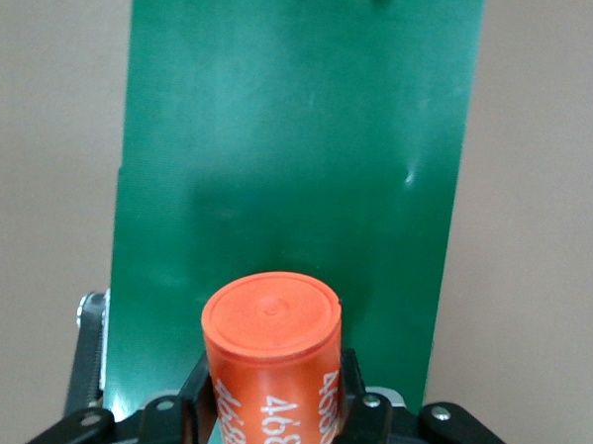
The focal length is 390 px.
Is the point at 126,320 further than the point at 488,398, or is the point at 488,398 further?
the point at 488,398

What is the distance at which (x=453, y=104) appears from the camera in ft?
0.55

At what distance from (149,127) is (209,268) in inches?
2.58

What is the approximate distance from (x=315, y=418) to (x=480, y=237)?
180 millimetres

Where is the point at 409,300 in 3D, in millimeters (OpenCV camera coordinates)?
(52, 36, 176)

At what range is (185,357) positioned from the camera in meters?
0.17

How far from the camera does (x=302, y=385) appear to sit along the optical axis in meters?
0.11

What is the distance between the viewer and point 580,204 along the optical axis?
250 mm

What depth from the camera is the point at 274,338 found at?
113 mm

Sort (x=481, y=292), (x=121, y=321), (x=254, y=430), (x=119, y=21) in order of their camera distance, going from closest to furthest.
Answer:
(x=254, y=430), (x=121, y=321), (x=119, y=21), (x=481, y=292)

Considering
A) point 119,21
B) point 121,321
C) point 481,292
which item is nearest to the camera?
point 121,321

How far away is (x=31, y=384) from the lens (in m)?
0.24

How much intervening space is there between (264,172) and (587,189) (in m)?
0.22

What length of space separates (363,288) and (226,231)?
0.220 feet

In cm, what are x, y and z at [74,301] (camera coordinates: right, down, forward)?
(-13.7, 4.9, 23.7)

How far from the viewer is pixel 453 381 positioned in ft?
0.85

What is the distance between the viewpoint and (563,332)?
25.9 cm

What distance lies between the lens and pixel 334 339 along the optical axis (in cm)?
11.9

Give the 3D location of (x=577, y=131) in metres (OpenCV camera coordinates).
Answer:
(0.184, -0.060, 0.245)

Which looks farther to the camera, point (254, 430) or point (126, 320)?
point (126, 320)

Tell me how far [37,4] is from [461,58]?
0.759ft

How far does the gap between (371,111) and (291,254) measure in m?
0.07

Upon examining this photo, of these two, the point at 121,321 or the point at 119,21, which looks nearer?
the point at 121,321
